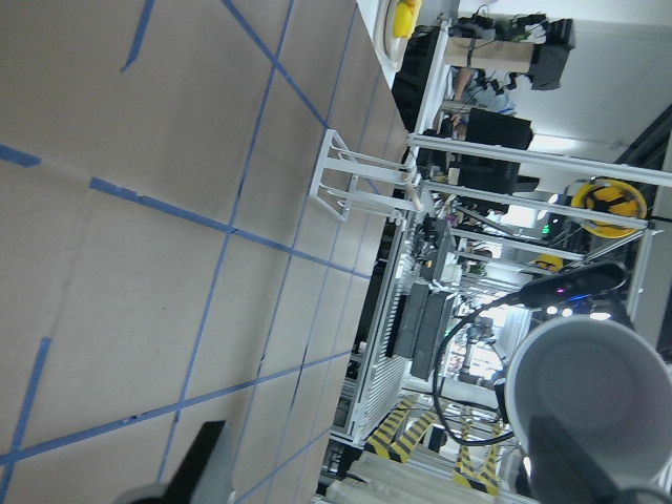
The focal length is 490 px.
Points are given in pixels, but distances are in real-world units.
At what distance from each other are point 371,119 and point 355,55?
21.9 cm

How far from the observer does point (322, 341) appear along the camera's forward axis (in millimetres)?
1204

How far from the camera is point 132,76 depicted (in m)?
0.434

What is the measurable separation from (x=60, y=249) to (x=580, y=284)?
43.5 cm

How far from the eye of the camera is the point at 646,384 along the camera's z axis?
0.988 feet

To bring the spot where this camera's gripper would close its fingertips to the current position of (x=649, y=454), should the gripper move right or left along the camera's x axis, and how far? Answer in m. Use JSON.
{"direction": "right", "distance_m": 0.167}

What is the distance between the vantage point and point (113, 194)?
1.462 ft

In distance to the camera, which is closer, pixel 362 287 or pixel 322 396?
pixel 322 396

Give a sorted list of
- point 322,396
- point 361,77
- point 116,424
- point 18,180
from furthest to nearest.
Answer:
1. point 322,396
2. point 361,77
3. point 116,424
4. point 18,180

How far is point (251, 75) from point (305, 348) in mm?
637

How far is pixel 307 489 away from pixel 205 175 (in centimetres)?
111.5

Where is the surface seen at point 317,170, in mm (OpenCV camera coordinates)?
(-39, -154, 898)

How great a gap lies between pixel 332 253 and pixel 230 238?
47.1 centimetres

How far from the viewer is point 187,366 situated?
63.7cm

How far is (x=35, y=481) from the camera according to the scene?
17.04 inches

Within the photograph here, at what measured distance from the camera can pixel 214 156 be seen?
58.3cm

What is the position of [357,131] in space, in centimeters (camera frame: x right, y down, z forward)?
(4.1, -27.3, 108.6)

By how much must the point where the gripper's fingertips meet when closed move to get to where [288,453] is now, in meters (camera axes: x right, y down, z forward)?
(-0.131, 0.410, 0.981)

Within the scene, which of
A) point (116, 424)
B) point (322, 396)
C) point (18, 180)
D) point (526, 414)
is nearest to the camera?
point (526, 414)

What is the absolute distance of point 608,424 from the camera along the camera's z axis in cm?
30.1

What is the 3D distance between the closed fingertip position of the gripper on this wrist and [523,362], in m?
0.197

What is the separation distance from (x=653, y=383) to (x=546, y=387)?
0.062 meters

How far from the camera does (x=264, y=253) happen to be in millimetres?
775

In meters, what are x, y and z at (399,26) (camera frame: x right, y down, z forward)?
(0.150, -0.562, 1.205)

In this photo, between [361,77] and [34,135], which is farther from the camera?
[361,77]

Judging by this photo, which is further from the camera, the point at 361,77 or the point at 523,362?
the point at 361,77

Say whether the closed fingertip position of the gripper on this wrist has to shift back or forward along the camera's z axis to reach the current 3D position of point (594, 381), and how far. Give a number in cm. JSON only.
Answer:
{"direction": "forward", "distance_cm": 15.4}
